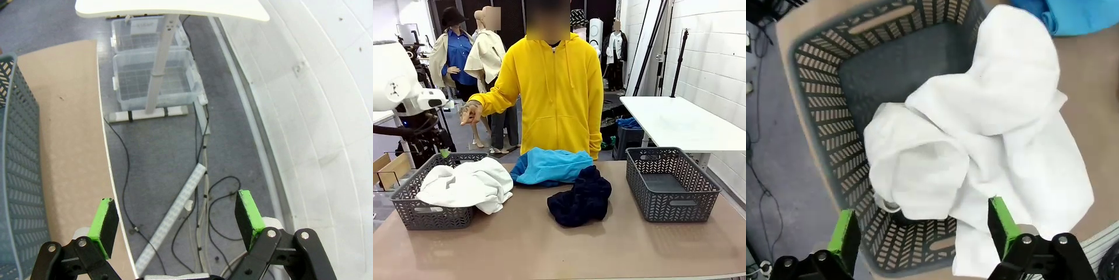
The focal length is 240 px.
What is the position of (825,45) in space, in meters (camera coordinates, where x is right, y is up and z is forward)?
(-0.133, 0.116, 0.262)

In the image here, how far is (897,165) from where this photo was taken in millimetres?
246

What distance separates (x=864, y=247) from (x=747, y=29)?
1648mm

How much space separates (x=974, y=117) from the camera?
0.226 metres

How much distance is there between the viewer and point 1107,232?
531mm

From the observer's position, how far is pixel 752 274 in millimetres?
1271

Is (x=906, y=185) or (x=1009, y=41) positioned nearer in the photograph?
(x=1009, y=41)

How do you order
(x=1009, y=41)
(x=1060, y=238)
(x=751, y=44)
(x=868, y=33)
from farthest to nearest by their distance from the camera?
(x=751, y=44)
(x=868, y=33)
(x=1009, y=41)
(x=1060, y=238)

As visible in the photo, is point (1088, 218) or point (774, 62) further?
point (774, 62)

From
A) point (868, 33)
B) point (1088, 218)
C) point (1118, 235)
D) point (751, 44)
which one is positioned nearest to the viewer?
point (868, 33)

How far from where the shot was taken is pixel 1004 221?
0.114 metres

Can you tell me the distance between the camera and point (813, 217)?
4.436 feet

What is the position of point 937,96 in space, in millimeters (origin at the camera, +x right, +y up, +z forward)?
(5, 42, 232)

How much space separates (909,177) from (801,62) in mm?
182

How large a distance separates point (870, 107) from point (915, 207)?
167 millimetres

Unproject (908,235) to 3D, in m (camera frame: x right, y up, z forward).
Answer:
(-0.035, -0.145, 0.346)

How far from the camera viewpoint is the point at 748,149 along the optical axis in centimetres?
129.0

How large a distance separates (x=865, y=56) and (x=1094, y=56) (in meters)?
0.384

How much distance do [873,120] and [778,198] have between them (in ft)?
4.898

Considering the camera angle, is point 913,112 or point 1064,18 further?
point 1064,18

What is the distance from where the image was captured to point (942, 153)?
235mm

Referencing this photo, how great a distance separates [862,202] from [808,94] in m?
0.150

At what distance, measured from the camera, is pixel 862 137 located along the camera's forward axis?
35.9 cm
